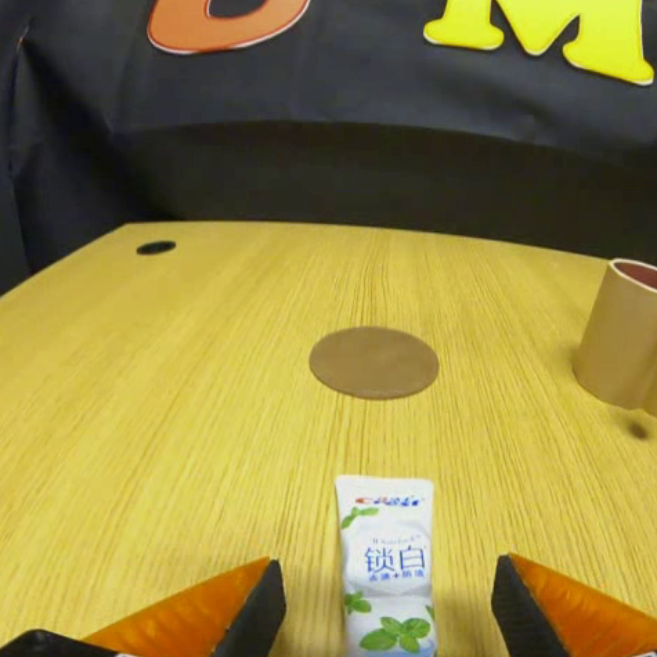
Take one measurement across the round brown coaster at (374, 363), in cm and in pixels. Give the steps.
Physical size: about 9.3 cm
Edge pixels: (309, 363), (439, 363)
Apparent size = 439 - 309 = 130 px
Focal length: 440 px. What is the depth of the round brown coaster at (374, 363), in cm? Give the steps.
Depth = focal length * physical size / apparent size = 440 * 9.3 / 130 = 31.5 cm
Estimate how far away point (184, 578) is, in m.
0.158
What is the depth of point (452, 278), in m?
0.466
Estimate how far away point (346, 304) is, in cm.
39.1
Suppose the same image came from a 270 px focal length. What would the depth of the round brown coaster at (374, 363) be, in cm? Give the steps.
Depth = focal length * physical size / apparent size = 270 * 9.3 / 130 = 19.3 cm
